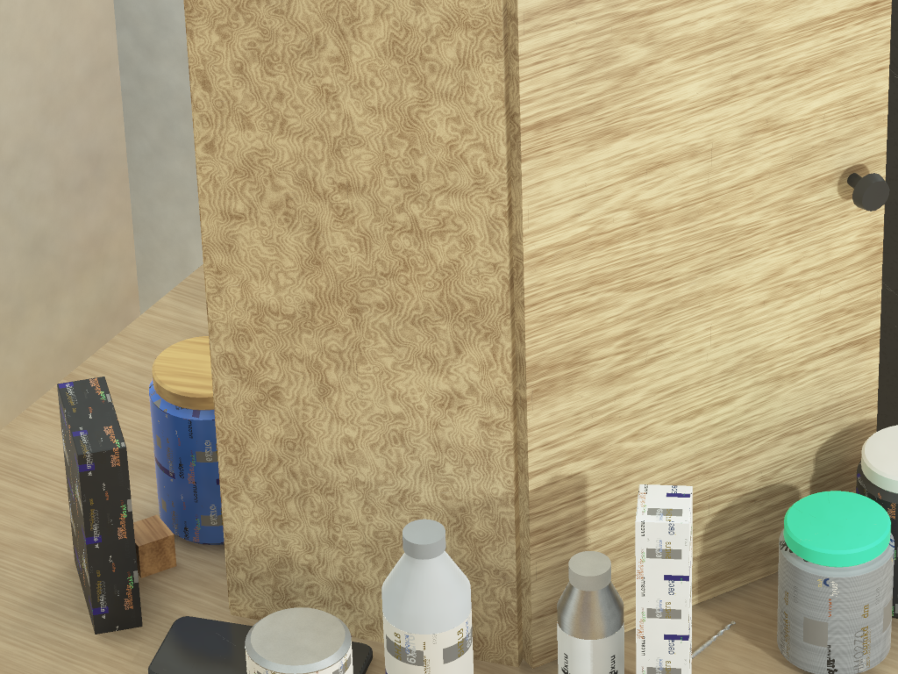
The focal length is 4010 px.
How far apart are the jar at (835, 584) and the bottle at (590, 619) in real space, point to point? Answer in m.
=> 0.2 m
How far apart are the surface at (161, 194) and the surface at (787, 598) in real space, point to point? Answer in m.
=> 1.8 m
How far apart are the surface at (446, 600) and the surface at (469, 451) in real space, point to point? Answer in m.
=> 0.1 m
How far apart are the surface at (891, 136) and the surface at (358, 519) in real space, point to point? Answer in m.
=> 0.7 m
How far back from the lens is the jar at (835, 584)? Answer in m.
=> 2.9 m
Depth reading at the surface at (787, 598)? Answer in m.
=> 2.9 m
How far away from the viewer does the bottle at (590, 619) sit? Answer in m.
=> 2.8 m
